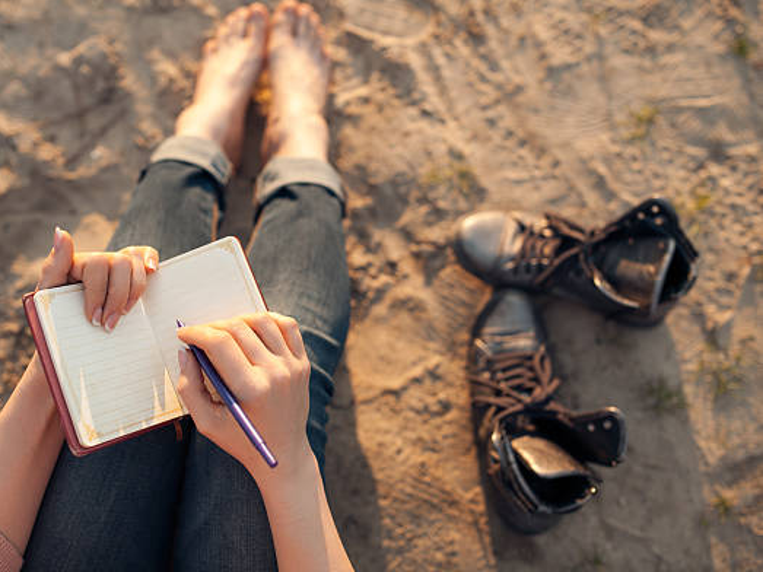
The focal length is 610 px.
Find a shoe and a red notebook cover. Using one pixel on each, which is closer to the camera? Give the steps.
Shoe: at (585, 257), depth ~ 78.6 cm
Red notebook cover: at (57, 388), depth ~ 46.1 cm
Depths: 46.1 < 78.6
Closer: red notebook cover
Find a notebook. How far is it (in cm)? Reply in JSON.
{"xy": [134, 346], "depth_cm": 49.6}
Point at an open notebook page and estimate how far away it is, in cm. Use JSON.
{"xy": [105, 368], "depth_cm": 48.0}
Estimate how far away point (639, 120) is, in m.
0.888
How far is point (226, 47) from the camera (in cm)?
88.3
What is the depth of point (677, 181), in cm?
87.4
